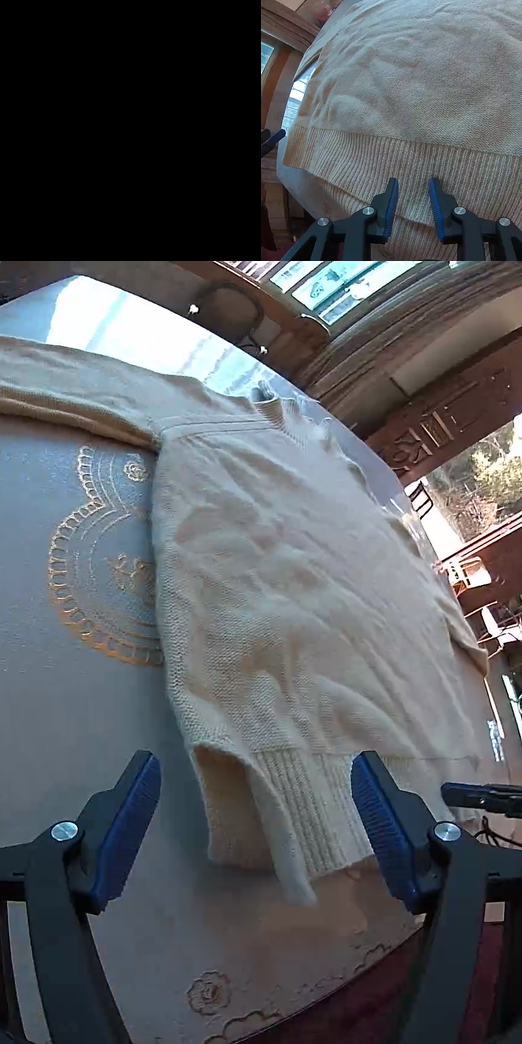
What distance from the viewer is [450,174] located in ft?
0.387

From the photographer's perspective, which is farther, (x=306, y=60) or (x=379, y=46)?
(x=306, y=60)

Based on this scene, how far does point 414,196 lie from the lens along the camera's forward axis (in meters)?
0.131

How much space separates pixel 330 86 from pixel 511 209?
321 millimetres

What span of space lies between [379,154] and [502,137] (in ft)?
0.404

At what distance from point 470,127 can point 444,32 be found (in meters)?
0.130

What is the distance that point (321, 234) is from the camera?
0.192 ft

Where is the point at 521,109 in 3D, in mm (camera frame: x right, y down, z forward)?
(110, -21, 93)

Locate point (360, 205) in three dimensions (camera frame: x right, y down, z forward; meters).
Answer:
(-0.040, 0.087, 0.159)

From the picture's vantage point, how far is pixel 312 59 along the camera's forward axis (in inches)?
15.84

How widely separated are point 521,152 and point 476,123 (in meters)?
0.048

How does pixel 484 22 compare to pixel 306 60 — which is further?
pixel 306 60

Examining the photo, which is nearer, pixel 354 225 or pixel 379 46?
pixel 354 225

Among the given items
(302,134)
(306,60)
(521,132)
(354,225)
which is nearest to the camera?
(354,225)

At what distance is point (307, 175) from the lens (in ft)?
0.820

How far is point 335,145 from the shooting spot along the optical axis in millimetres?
210

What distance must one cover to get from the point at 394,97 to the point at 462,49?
0.098 m

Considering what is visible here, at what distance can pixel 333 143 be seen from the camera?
0.700ft

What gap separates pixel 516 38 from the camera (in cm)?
10.0

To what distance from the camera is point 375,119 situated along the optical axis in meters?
0.177

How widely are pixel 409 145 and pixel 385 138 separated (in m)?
0.031

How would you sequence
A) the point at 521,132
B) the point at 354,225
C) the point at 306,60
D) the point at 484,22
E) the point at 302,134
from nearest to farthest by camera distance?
the point at 354,225 < the point at 521,132 < the point at 484,22 < the point at 302,134 < the point at 306,60

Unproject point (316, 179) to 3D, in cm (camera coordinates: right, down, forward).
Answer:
(-13.3, 8.1, 22.9)
